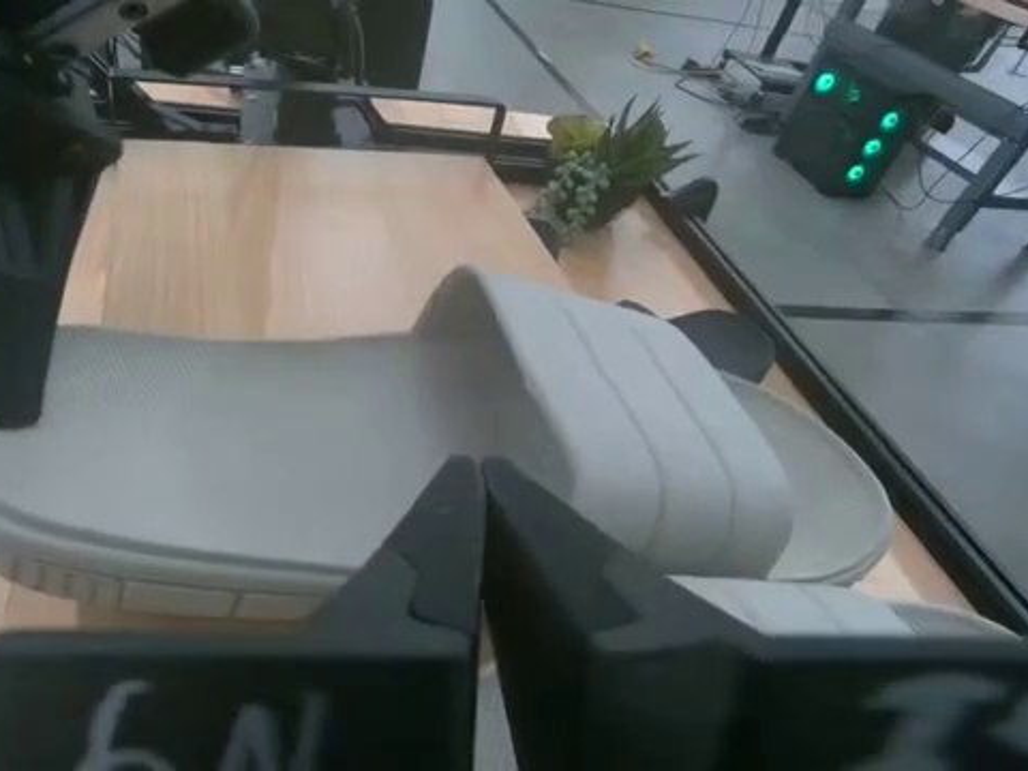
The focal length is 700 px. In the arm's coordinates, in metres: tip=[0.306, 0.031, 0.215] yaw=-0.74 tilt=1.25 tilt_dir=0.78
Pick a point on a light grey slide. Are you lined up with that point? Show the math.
Light grey slide: at (223, 463)
Going straight down, the gripper lands: below the image
Gap right in the image ≈ -0.051 m
Gap up in the image ≈ 0.048 m
Image right, in the arm's axes = (cos(yaw), sin(yaw)) = (cos(-0.74), sin(-0.74)) = (0.738, -0.674)
Image up, in the arm's axes = (-sin(yaw), cos(yaw)) = (0.674, 0.738)
Move = gap right · image right + gap up · image up = -0.051 · (0.738, -0.674) + 0.048 · (0.674, 0.738) = (-0.005, 0.070) m
Target = tip + move = (0.306, 0.031) + (-0.005, 0.070) = (0.301, 0.101) m
Distance to move = √((-0.005)² + 0.070²) = 0.070 m
Lined up (within 0.02 m)? 0.070 ≥ 0.02, so no
